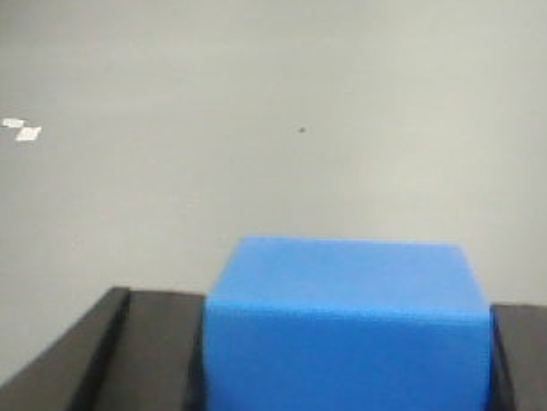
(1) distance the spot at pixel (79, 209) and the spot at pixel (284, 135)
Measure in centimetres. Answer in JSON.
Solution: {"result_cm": 50.8}
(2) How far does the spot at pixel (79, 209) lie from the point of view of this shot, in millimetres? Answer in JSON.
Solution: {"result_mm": 1918}
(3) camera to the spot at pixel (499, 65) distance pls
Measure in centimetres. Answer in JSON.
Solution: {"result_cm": 233.0}
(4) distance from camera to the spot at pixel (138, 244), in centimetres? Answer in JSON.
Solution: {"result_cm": 179.6}
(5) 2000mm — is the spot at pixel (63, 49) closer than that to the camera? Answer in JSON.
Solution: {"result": false}
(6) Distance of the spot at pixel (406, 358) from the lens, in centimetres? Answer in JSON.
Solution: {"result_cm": 10.1}
